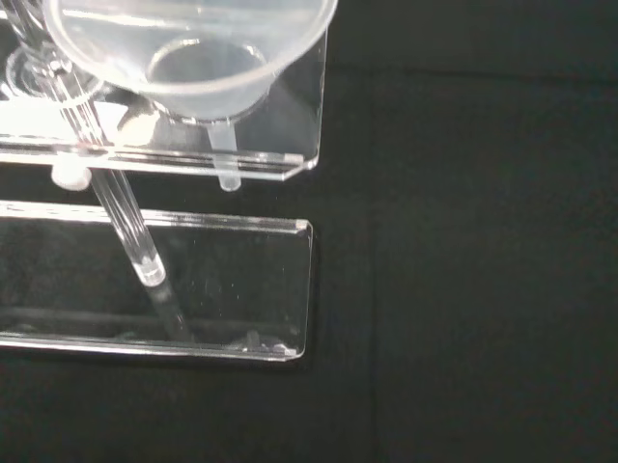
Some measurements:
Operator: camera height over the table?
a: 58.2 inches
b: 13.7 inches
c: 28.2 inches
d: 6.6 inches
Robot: b
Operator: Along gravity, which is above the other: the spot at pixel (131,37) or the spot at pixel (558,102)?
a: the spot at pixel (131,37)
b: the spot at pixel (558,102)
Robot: a
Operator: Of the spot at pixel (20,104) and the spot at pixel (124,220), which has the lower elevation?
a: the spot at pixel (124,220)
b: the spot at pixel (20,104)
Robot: a
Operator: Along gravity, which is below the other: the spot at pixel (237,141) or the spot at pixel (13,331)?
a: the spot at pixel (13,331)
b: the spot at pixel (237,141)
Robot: a
